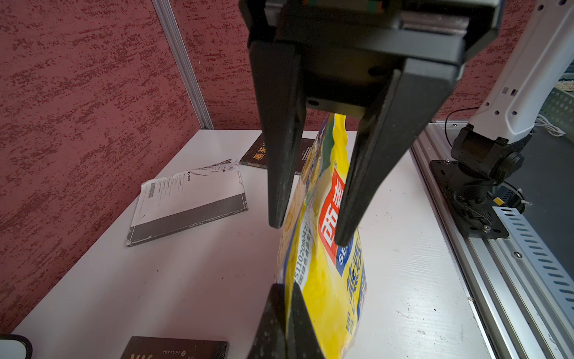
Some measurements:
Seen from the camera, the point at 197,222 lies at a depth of 441 mm.
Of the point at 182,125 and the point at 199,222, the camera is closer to the point at 199,222.
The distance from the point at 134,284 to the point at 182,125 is 503 mm.
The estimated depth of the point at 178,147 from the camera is 696 mm.
